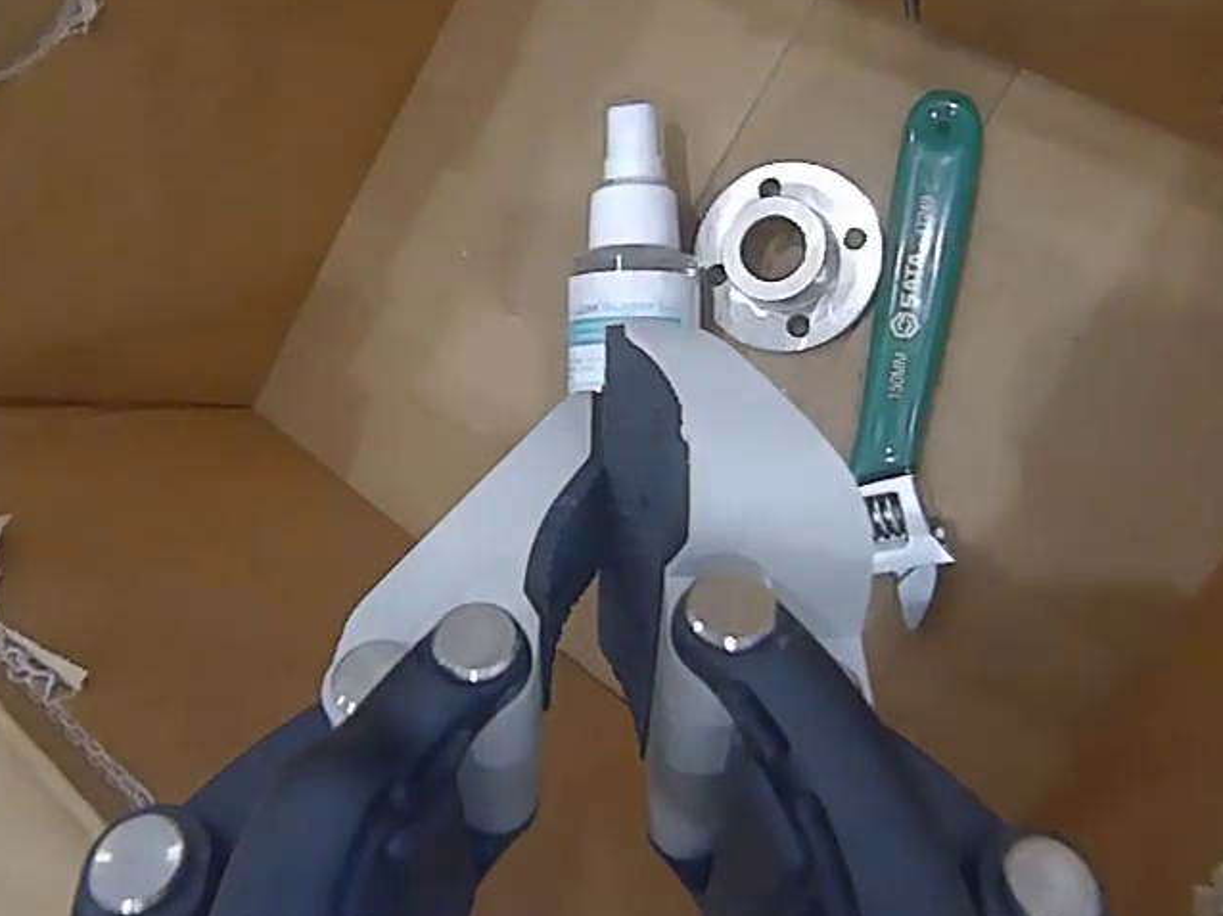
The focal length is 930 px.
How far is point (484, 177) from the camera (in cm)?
31.5
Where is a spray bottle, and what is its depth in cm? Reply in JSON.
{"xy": [637, 269], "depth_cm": 25.0}
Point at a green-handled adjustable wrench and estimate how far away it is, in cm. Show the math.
Location: (944, 129)
Endpoints: (896, 582), (933, 91)
Apparent span = √((933 − 896)² + (582 − 91)²) = 492 px
Actual span ≈ 13.5 cm
Distance = focal length × actual span / apparent span = 930 × 13.5 / 492 = 25.5 cm
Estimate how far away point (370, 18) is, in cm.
29.8
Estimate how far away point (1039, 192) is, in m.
0.248
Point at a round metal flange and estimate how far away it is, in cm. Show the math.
Location: (790, 234)
Endpoints: (769, 163), (814, 348)
Apparent span = √((814 − 769)² + (348 − 163)²) = 190 px
Actual span ≈ 5.6 cm
Distance = focal length × actual span / apparent span = 930 × 5.6 / 190 = 27.4 cm
